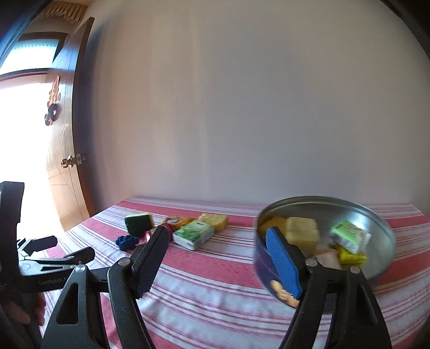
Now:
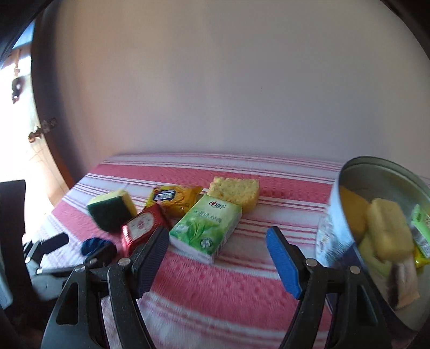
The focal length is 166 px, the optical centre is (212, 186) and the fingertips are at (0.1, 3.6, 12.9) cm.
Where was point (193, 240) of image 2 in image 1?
[184, 235]
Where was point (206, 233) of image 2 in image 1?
[192, 233]
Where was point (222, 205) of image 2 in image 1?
[203, 224]
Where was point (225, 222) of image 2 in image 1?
[203, 231]
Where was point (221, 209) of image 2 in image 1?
[202, 226]
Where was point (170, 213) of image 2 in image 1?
[175, 229]
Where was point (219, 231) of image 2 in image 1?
[199, 234]
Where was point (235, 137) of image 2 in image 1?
[218, 191]
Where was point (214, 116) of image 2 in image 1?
[204, 176]
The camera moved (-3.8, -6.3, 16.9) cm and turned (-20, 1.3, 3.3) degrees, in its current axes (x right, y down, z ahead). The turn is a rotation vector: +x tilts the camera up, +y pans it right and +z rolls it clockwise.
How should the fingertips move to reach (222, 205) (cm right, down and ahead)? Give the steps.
Same point in image 1: (203, 224)
Lens distortion: small
Without the rotation = (203, 224) rotated by (20, -1.3, -3.3) degrees = (200, 166)
Disparity in y = 166 − 205 = -39 px
Pixels from centre = 166 − 186 = -20 px
Depth = (focal length × move down − pixels from centre × move ahead) / disparity = (166 × (-6.3) − (-20) × 16.9) / (-39) = (-1045.8 − (-338)) / (-39) = -707.8 / (-39) = 18.1 cm
Right of the camera = (x − centre x) × depth / focal length = (222 − 212) × 18.1 / 166 = 1.1 cm
Down from the camera = (y − centre y) × depth / focal length = (205 − 186) × 18.1 / 166 = 2.1 cm
From the fingertips = (right, down, depth) − fingertips = (1.1, 2.1, 18.1) − (0.1, 3.6, 12.9) = (1.0, -1.5, 5.2) cm
If I closed now, would that point be between the fingertips? no
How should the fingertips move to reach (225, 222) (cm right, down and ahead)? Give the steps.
Same point in image 1: (203, 231)
Lens distortion: small
Without the rotation = (203, 231) rotated by (20, -1.3, -3.3) degrees = (200, 173)
Disparity in y = 173 − 222 = -49 px
Pixels from centre = 173 − 186 = -13 px
Depth = (focal length × move down − pixels from centre × move ahead) / disparity = (166 × (-6.3) − (-13) × 16.9) / (-49) = (-1045.8 − (-219.7)) / (-49) = -826.1 / (-49) = 16.9 cm
Right of the camera ≈ 1.4 cm
Down from the camera ≈ 3.8 cm
From the fingertips = (right, down, depth) − fingertips = (1.4, 3.8, 16.9) − (0.1, 3.6, 12.9) = (1.3, 0.2, 4.0) cm
If I closed now, would that point be between the fingertips? no
